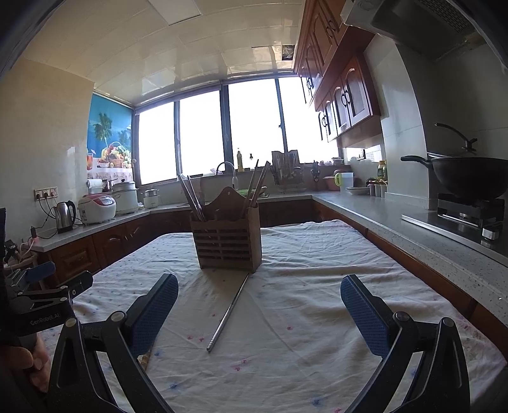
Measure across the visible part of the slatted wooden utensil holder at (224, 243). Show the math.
Actual size ≈ 18.5 cm
Edges: (223, 190), (227, 268)
Size in pixels = √((227 - 223)² + (268 - 190)²) = 78 px
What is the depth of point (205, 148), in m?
2.210
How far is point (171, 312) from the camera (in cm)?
26.9
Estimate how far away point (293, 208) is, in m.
1.485
